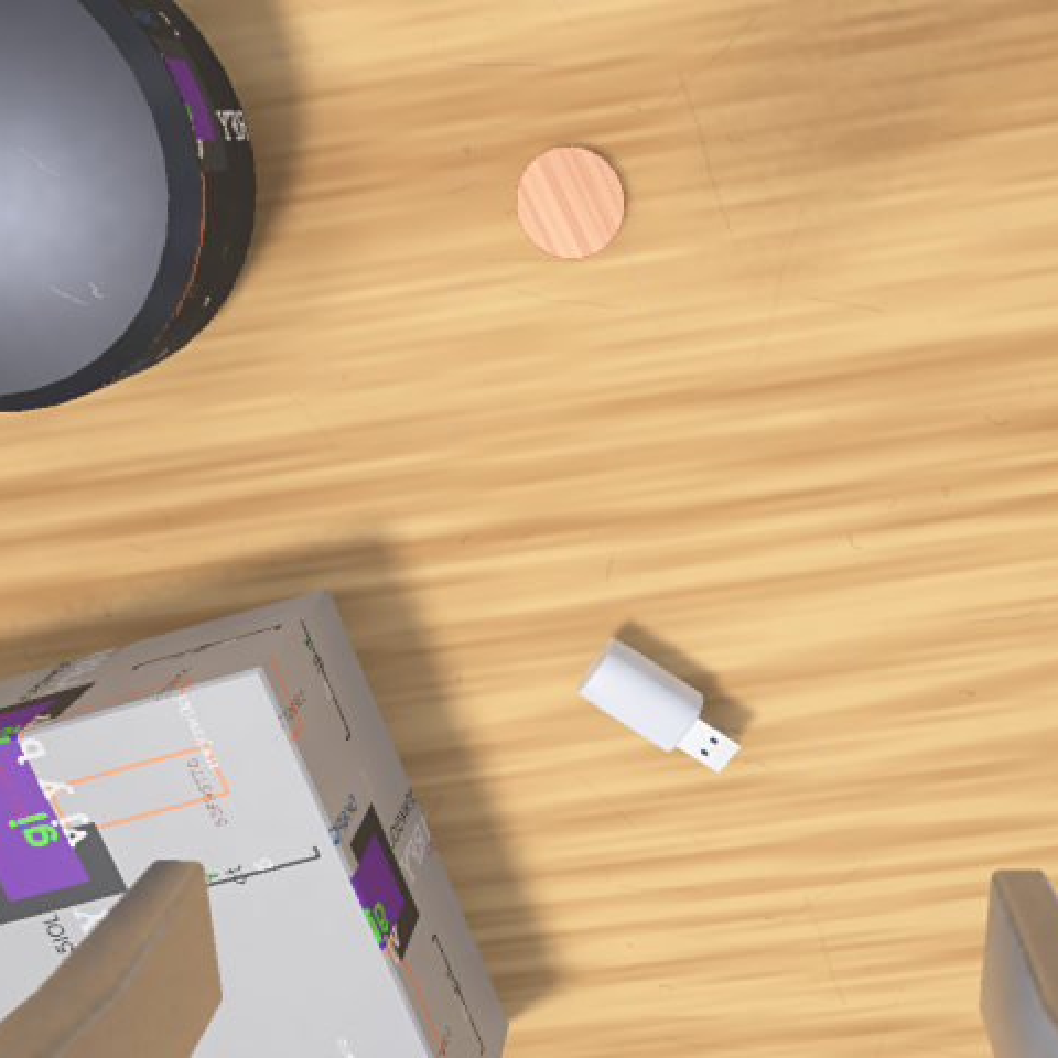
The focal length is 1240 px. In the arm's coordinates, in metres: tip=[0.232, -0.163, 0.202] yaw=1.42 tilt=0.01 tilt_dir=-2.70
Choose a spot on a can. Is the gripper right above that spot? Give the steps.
Can: at (106, 192)
Spot straight below the gripper: (665, 492)
Gap right in the picture ≈ -0.092 m
Gap up in the picture ≈ 0.063 m
Picture right, in the arm's axes = (cos(yaw), sin(yaw)) = (cos(1.42), sin(1.42)) = (0.150, 0.989)
Picture up, in the arm's axes = (-sin(yaw), cos(yaw)) = (-0.989, 0.150)
Move = gap right × picture right + gap up × picture up = -0.092 × (0.150, 0.989) + 0.063 × (-0.989, 0.150) = (-0.076, -0.082) m
Target = tip + move = (0.232, -0.163) + (-0.076, -0.082) = (0.156, -0.245) m
Distance to move = √((-0.076)² + (-0.082)²) = 0.112 m
Lined up (within 0.02 m)? 0.112 ≥ 0.02, so no
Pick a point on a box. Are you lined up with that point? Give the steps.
Box: at (270, 821)
Spot straight below the gripper: (665, 492)
Gap right in the picture ≈ -0.075 m
Gap up in the picture ≈ -0.054 m
Picture right, in the arm's axes = (cos(yaw), sin(yaw)) = (cos(1.42), sin(1.42)) = (0.150, 0.989)
Picture up, in the arm's axes = (-sin(yaw), cos(yaw)) = (-0.989, 0.150)
Move = gap right × picture right + gap up × picture up = -0.075 × (0.150, 0.989) + (-0.054) × (-0.989, 0.150) = (0.042, -0.082) m
Target = tip + move = (0.232, -0.163) + (0.042, -0.082) = (0.274, -0.245) m
Distance to move = √(0.042² + (-0.082)²) = 0.092 m
Lined up (within 0.02 m)? 0.092 ≥ 0.02, so no
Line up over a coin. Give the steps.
Coin: at (569, 201)
Spot straight below the gripper: (665, 492)
Gap right in the picture ≈ -0.018 m
Gap up in the picture ≈ 0.060 m
Picture right, in the arm's axes = (cos(yaw), sin(yaw)) = (cos(1.42), sin(1.42)) = (0.150, 0.989)
Picture up, in the arm's axes = (-sin(yaw), cos(yaw)) = (-0.989, 0.150)
Move = gap right × picture right + gap up × picture up = -0.018 × (0.150, 0.989) + 0.060 × (-0.989, 0.150) = (-0.062, -0.009) m
Target = tip + move = (0.232, -0.163) + (-0.062, -0.009) = (0.170, -0.172) m
Distance to move = √((-0.062)² + (-0.009)²) = 0.063 m
Lined up already (within 0.02 m)? 0.063 ≥ 0.02, so no
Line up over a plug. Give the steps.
Plug: at (655, 704)
Spot straight below the gripper: (665, 492)
Gap right in the picture ≈ -0.002 m
Gap up in the picture ≈ -0.043 m
Picture right, in the arm's axes = (cos(yaw), sin(yaw)) = (cos(1.42), sin(1.42)) = (0.150, 0.989)
Picture up, in the arm's axes = (-sin(yaw), cos(yaw)) = (-0.989, 0.150)
Move = gap right × picture right + gap up × picture up = -0.002 × (0.150, 0.989) + (-0.043) × (-0.989, 0.150) = (0.042, -0.008) m
Target = tip + move = (0.232, -0.163) + (0.042, -0.008) = (0.274, -0.171) m
Distance to move = √(0.042² + (-0.008)²) = 0.043 m
Lined up already (within 0.02 m)? 0.043 ≥ 0.02, so no
